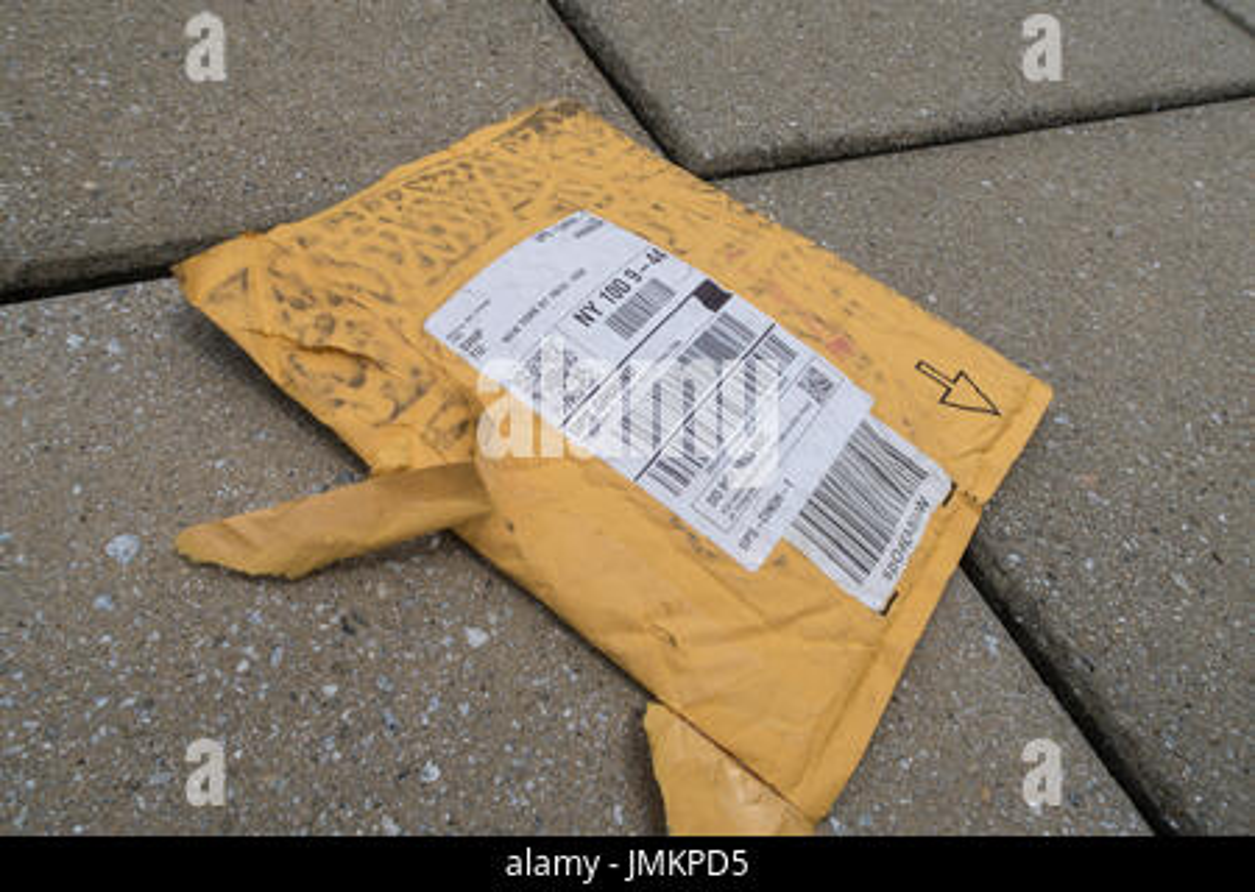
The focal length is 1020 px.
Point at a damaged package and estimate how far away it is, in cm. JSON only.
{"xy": [637, 439], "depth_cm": 30.7}
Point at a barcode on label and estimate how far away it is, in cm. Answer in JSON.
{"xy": [860, 503], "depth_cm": 32.0}
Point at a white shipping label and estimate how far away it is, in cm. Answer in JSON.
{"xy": [695, 402], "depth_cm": 31.6}
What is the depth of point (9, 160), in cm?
39.3
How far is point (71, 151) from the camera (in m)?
0.40
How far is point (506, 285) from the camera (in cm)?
32.6
